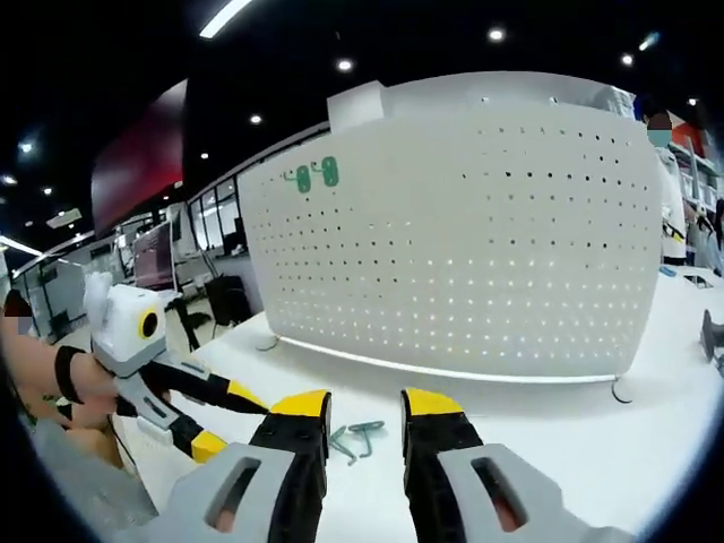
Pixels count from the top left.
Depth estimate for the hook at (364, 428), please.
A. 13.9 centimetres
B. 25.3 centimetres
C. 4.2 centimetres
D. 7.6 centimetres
B
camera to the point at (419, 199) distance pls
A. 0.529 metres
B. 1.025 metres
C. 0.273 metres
C
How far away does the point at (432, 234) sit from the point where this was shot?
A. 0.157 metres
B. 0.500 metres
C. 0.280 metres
C
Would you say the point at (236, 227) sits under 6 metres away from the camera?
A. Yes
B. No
A
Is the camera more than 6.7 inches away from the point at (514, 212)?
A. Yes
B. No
A
